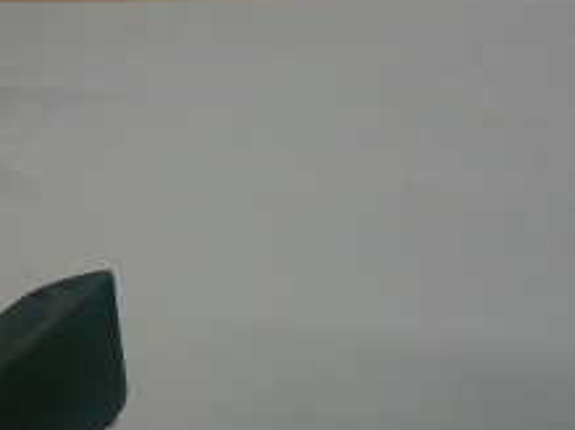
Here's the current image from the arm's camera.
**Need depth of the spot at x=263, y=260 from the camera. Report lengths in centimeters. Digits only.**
22.3

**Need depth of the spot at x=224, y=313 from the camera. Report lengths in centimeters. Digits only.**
21.0

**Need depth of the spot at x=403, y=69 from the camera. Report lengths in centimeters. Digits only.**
29.2

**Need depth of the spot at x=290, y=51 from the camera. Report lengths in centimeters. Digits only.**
32.5

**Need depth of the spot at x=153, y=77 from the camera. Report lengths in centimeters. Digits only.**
33.5

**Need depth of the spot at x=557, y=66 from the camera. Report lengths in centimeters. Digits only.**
26.7

